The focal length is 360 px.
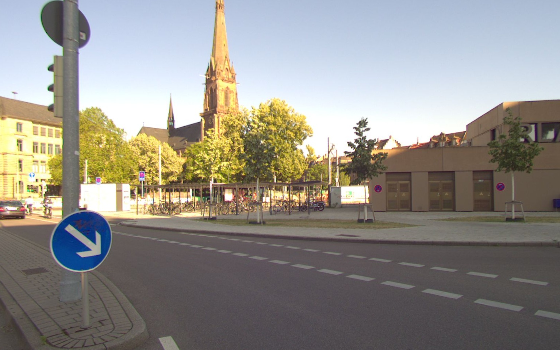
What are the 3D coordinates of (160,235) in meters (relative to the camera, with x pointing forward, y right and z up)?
(14.27, -4.66, -2.32)

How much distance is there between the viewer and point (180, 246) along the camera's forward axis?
422 inches

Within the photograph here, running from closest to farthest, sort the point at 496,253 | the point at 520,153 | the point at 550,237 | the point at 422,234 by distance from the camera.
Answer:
the point at 496,253 < the point at 550,237 < the point at 422,234 < the point at 520,153

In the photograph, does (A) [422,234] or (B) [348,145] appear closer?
(A) [422,234]

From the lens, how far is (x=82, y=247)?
10846 mm

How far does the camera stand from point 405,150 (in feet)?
87.0

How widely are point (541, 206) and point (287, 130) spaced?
52.8 metres

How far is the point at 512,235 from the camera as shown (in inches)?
485

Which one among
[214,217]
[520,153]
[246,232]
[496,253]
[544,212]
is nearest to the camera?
[496,253]

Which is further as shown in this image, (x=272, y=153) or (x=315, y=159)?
(x=315, y=159)

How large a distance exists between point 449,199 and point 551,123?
8362 millimetres

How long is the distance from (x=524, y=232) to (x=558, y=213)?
1354 cm

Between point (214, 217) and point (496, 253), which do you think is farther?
point (214, 217)

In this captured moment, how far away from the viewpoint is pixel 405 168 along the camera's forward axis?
2644 centimetres

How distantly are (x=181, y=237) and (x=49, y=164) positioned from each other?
256ft

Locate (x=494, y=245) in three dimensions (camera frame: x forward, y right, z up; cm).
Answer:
(1022, 614, -195)

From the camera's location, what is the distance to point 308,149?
2944 inches

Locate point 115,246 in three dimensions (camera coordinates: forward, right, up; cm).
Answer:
(1098, -490, -209)

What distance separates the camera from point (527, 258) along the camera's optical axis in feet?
26.1

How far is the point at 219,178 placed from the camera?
24.7 metres

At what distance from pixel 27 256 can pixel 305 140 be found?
6671cm

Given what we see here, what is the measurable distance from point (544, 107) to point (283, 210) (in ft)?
64.7

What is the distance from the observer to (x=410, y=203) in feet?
87.2
